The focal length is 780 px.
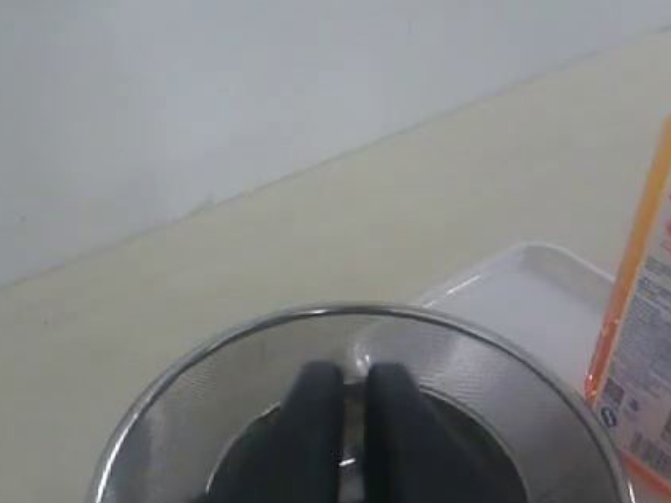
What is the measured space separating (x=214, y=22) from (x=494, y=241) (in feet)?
0.84

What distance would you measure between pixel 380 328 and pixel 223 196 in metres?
0.26

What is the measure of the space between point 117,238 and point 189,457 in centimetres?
26.5

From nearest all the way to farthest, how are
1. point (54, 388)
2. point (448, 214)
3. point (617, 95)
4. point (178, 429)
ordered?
point (178, 429) → point (54, 388) → point (448, 214) → point (617, 95)

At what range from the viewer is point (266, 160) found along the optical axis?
63.6 cm

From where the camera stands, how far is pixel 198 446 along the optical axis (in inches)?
14.83

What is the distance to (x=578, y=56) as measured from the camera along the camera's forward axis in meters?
0.80

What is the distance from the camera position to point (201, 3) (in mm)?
525

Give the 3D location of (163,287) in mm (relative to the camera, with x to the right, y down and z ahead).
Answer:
(-122, 25, 559)

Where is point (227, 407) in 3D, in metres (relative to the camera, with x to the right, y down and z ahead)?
(-0.054, 0.078, 0.396)

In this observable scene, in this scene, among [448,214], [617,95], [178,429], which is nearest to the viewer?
[178,429]

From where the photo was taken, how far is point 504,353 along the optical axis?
0.39 metres

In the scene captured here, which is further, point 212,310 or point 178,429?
point 212,310

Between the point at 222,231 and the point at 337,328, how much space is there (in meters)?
0.22

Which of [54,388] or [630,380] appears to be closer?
[630,380]

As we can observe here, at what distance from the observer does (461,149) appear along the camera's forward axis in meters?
0.69

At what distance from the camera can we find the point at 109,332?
52.2 cm

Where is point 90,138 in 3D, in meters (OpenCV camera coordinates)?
(-0.165, -0.076, 0.533)

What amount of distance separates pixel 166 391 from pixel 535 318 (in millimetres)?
252

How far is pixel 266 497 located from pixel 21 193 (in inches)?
19.34

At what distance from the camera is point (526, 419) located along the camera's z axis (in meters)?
0.37

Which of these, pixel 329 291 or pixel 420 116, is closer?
pixel 329 291

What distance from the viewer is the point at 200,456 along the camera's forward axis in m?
0.37
